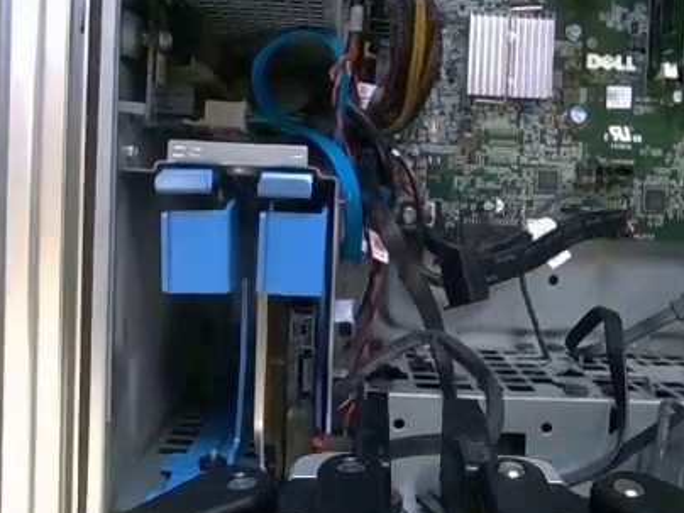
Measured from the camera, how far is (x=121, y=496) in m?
0.224

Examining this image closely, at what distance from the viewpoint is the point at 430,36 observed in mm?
261

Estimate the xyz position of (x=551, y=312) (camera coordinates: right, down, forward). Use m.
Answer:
(0.114, 0.030, 0.362)

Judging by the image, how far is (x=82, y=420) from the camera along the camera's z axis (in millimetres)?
207

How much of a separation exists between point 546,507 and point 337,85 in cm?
18.0

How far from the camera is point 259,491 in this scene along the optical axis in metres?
0.109

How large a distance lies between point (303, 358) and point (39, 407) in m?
0.229

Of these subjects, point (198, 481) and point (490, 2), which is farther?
point (490, 2)

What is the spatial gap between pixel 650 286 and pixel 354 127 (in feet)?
0.652

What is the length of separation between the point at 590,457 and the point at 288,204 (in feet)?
0.546

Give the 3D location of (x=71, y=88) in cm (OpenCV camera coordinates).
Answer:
(-14.8, -9.2, 36.5)

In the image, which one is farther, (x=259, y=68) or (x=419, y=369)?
(x=419, y=369)

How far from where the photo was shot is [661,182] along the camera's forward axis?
1.125ft

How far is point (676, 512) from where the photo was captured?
0.322 ft

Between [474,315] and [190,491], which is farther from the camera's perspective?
[474,315]

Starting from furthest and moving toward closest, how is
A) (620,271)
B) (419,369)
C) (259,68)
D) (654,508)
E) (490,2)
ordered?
(620,271), (490,2), (419,369), (259,68), (654,508)

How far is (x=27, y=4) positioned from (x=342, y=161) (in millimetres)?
224

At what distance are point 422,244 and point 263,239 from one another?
15.0 cm

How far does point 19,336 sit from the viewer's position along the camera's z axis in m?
0.376

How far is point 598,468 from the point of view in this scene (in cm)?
26.6

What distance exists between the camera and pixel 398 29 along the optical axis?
10.36 inches

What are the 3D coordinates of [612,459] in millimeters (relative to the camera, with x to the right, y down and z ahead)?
(106, 80, 263)

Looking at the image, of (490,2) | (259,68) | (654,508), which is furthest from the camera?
(490,2)
